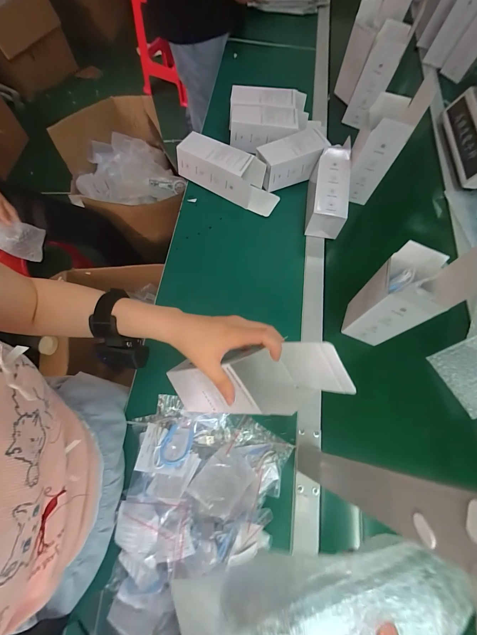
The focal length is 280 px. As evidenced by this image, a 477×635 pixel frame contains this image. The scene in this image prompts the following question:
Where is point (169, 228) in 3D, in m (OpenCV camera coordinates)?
(-0.252, -0.329, 1.015)

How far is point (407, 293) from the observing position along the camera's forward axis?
38.9cm

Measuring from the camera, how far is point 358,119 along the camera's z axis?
0.773 meters

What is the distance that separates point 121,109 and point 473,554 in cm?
157.3

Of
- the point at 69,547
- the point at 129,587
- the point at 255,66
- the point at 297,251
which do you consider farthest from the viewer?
the point at 255,66

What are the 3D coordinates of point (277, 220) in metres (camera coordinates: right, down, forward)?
(0.091, -0.224, 0.636)

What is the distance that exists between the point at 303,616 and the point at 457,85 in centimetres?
140.0

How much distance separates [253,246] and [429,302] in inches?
14.41

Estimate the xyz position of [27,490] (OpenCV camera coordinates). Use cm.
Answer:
(-14.0, 11.5, 18.3)

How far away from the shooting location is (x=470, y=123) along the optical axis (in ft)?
2.376

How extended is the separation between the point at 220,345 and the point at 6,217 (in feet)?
2.526

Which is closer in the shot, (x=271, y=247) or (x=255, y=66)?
(x=271, y=247)

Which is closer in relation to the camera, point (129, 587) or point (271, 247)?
point (129, 587)

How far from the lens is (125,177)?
1.090 m

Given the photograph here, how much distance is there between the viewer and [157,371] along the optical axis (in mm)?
479

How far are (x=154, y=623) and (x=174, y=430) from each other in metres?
0.221

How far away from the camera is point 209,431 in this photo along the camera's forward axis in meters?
0.461

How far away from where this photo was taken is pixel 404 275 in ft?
1.413

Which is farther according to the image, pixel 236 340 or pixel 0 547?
pixel 236 340

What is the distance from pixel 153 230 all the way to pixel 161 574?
965 mm

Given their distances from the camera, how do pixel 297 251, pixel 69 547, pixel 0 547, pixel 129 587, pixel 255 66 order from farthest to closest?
1. pixel 255 66
2. pixel 297 251
3. pixel 129 587
4. pixel 69 547
5. pixel 0 547

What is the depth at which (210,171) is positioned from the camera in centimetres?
62.4

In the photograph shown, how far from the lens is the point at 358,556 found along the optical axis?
19.4 cm
